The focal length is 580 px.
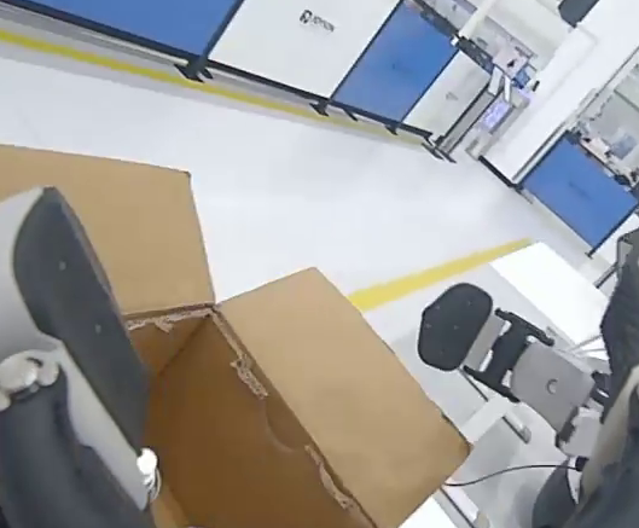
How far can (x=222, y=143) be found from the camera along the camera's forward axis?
2.871 meters

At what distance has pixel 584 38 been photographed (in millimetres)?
5978

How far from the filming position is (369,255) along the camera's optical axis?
9.504 ft

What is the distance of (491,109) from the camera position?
6483mm

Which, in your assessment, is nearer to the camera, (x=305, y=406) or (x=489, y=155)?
(x=305, y=406)

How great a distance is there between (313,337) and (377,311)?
1999 millimetres

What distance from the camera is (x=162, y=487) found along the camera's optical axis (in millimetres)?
549

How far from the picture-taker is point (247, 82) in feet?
12.715

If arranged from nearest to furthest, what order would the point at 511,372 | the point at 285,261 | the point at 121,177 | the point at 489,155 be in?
the point at 511,372 → the point at 121,177 → the point at 285,261 → the point at 489,155

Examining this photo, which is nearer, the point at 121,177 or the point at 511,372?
the point at 511,372

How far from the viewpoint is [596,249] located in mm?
6580

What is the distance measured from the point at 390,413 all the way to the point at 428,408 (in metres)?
0.039

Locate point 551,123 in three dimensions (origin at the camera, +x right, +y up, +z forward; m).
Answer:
(2.659, 1.595, 6.343)

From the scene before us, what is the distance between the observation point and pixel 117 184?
1.463ft

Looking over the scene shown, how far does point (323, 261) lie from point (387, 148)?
2.642 m

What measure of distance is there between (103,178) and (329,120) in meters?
4.154

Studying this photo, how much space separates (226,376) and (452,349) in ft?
0.670

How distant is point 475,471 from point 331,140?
2631 millimetres

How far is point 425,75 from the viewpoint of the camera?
16.448 ft

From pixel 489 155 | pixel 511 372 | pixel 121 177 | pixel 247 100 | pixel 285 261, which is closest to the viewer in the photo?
pixel 511 372

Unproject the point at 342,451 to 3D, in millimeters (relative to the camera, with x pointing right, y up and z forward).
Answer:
(18, -142, 452)

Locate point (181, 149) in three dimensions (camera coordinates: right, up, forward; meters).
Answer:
(-0.601, 0.503, 2.529)

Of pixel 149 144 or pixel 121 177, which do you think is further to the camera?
pixel 149 144
